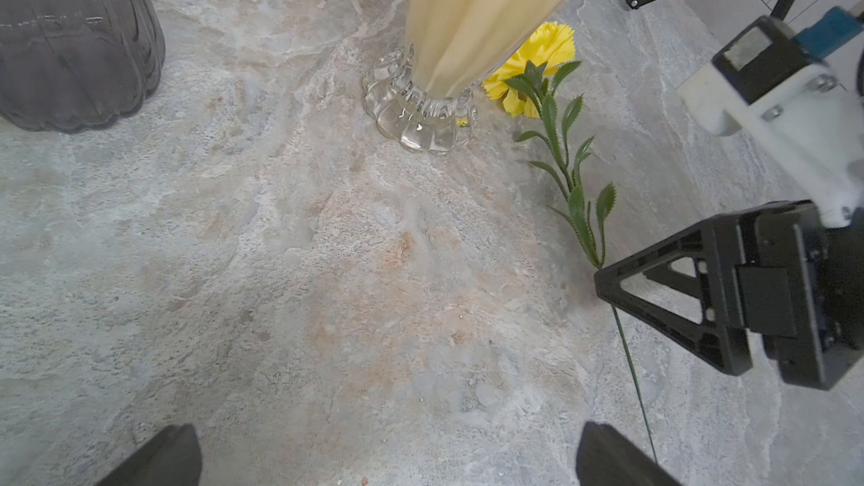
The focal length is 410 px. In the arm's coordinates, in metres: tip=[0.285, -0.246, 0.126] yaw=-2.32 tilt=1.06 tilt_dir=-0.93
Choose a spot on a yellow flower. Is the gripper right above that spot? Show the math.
Yellow flower: pixel (547, 51)
Going straight down, the gripper lands at: (316, 456)
Error right in the image ≈ 0.153 m
Error up in the image ≈ 0.264 m
Image right, in the arm's axes = (cos(yaw), sin(yaw)) = (cos(-2.32), sin(-2.32)) = (-0.681, -0.732)
Image up, in the arm's axes = (-sin(yaw), cos(yaw)) = (0.732, -0.681)
Move = error right * image right + error up * image up = 0.153 * (-0.681, -0.732) + 0.264 * (0.732, -0.681) = (0.089, -0.292) m
Goal = tip + move = (0.285, -0.246) + (0.089, -0.292) = (0.374, -0.538) m
Distance to move = sqrt(0.089^2 + (-0.292)^2) = 0.305 m
Lined up (within 0.02 m)? 0.305 >= 0.02, so no
